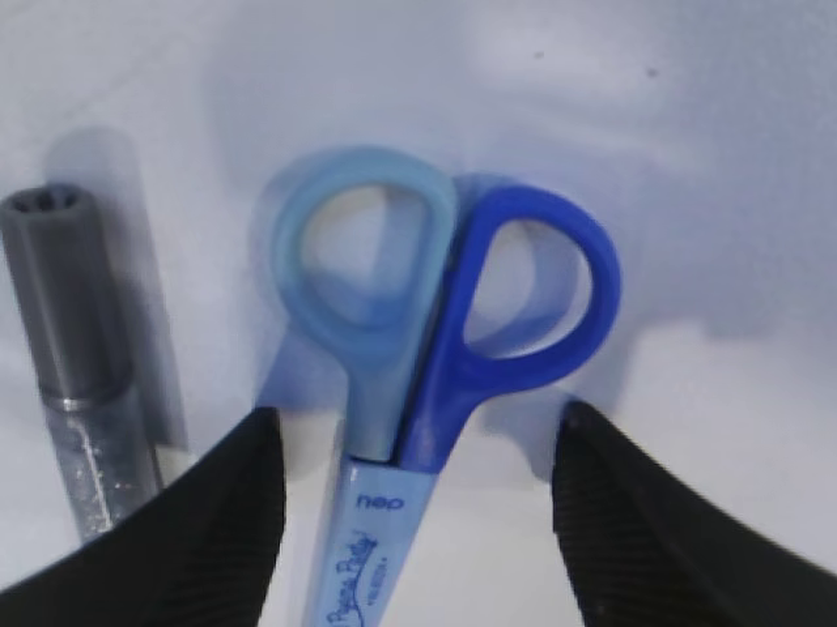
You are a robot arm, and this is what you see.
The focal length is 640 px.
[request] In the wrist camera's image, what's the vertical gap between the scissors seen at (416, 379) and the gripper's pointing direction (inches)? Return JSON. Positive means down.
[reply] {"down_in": -0.6}
